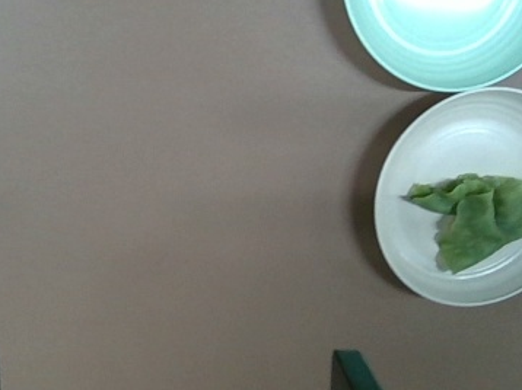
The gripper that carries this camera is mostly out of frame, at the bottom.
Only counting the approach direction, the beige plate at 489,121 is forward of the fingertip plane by 13.3 inches.
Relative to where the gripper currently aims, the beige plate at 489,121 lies 10.3 inches to the right and 2.8 inches up.
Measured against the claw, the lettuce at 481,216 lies right.
